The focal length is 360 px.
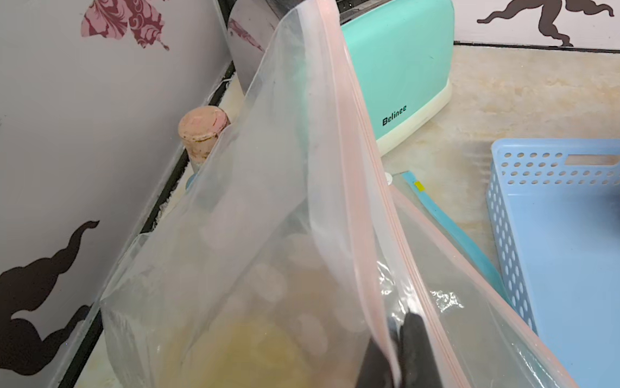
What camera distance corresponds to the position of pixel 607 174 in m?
0.37

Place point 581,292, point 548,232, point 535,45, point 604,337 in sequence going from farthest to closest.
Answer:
point 535,45 > point 548,232 > point 581,292 > point 604,337

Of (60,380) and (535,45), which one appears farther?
(535,45)

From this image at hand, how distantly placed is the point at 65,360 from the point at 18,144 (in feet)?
0.71

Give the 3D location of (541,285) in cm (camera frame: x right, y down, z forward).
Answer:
(24.2, 9.1, 35.6)

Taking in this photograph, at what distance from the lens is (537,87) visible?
513 mm

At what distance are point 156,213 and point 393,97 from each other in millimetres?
354

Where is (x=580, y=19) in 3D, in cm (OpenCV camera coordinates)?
(49.5, -29.8, 54.8)

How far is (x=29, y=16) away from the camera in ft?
1.22

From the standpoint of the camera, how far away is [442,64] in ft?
1.45

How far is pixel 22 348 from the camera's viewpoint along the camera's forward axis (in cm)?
42.7

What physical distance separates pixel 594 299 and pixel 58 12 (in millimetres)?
596

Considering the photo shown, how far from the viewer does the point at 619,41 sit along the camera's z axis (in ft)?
1.83

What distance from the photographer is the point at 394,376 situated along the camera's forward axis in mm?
78

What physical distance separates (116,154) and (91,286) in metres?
0.14

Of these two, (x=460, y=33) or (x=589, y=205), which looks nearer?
(x=589, y=205)

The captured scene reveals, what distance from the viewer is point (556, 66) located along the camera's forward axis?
532mm

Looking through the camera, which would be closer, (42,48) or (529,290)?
(529,290)

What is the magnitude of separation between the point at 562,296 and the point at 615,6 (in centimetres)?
53.3

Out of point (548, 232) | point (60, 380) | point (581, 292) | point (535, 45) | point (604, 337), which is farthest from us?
point (535, 45)

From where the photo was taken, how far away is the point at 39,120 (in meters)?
0.40

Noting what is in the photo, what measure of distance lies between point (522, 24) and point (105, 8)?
637 mm

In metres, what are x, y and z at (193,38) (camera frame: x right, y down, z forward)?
(-0.177, -0.232, 0.601)
